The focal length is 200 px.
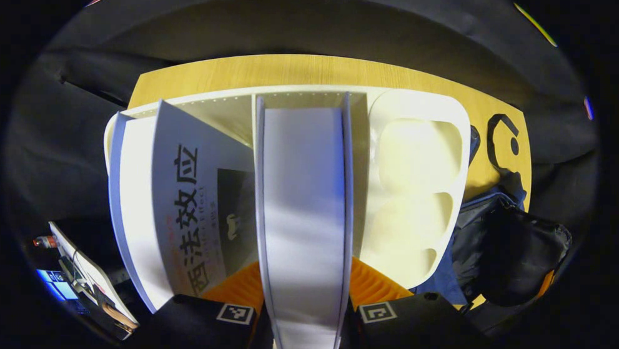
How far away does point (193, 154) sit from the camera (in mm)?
95

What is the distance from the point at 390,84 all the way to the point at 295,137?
11.60 inches

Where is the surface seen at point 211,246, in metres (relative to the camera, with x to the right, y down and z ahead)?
(-0.064, 0.053, 0.111)

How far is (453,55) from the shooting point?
0.209 metres

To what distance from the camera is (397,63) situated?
28.5cm

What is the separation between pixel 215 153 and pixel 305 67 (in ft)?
0.837

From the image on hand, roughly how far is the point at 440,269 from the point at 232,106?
0.426 metres

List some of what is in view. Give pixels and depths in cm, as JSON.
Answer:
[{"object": "white bookshelf", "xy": [416, 194], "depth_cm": 13.2}, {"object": "white book", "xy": [305, 194], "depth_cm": 8.7}]

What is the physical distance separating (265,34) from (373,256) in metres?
0.364

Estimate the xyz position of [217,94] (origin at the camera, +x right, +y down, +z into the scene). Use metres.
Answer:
(-0.062, -0.061, 0.112)

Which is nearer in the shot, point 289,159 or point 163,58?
point 289,159

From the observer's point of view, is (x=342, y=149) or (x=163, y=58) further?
(x=163, y=58)

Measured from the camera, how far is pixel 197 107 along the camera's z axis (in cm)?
12.6

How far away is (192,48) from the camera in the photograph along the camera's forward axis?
244 millimetres

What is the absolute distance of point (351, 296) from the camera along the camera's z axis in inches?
3.28

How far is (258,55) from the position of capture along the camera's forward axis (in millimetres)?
285

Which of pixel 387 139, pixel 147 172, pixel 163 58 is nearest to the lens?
pixel 147 172

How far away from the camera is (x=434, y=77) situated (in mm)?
293
